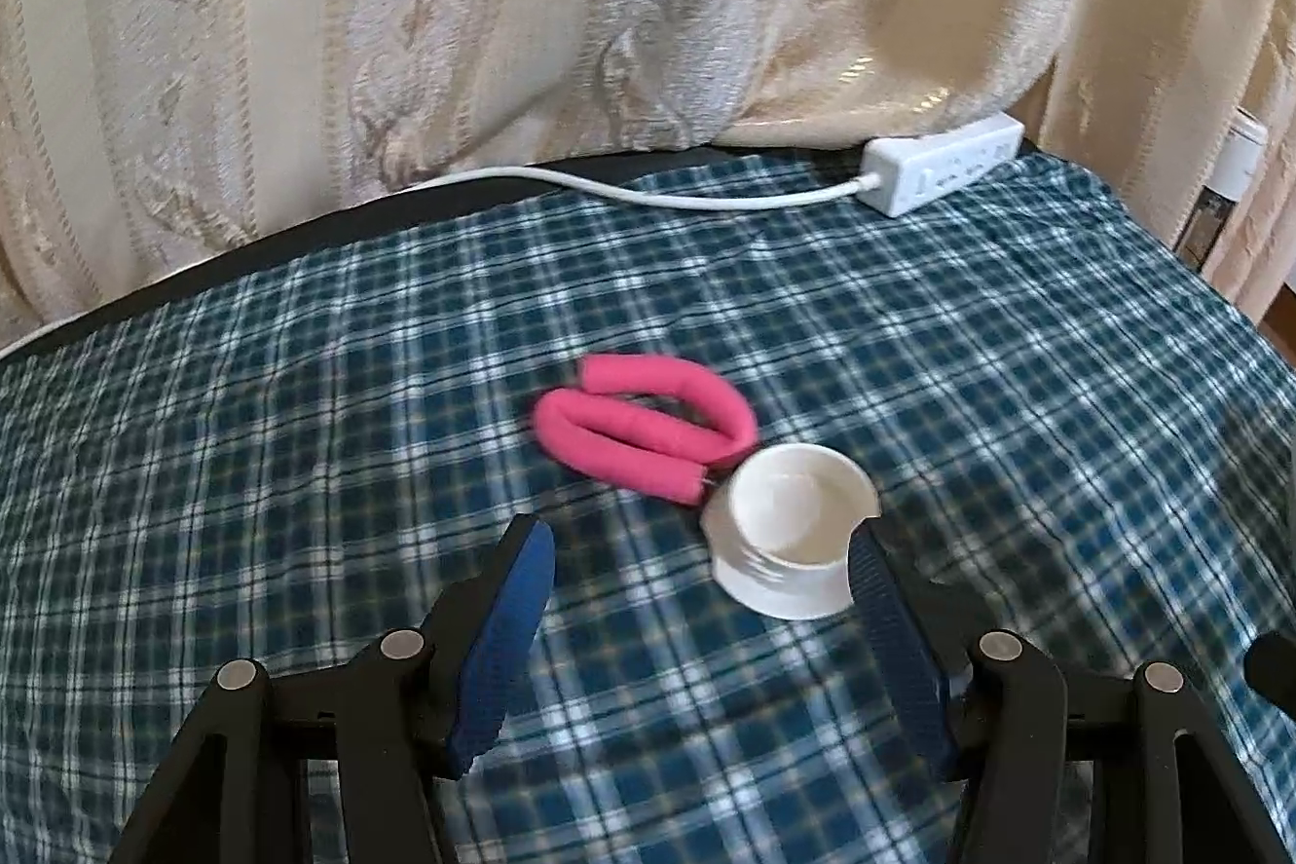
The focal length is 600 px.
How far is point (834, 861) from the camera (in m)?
0.13
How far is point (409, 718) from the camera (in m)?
0.06
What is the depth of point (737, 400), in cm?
22.3
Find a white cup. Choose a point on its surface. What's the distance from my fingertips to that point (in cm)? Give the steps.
Where the fingertips would meet: at (697, 526), depth ≈ 13.1 cm
White cup: at (789, 533), depth ≈ 18.6 cm
Ahead = object depth - fingertip depth = 18.6 - 13.1 = 5.5 cm
Right of the fingertips ≈ 2.9 cm
Down from the fingertips ≈ 1.7 cm
Distance = sqrt(ahead^2 + right^2 + down^2) = sqrt(5.5^2 + 2.9^2 + 1.7^2) = 6.4 cm
